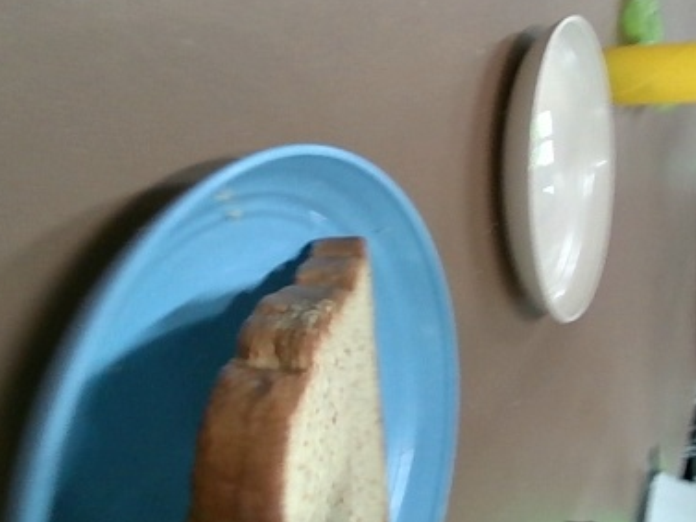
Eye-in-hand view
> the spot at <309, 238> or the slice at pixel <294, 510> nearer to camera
the slice at pixel <294, 510>
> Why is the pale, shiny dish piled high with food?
It isn't piled with food; the pale dish looks empty.
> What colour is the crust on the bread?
Brown
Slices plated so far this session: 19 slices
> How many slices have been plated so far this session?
19 slices
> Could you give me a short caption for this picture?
A piece of bread rests on a plate, with another dish nearby on a brown surface.
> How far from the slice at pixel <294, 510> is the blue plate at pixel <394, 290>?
0.153 m
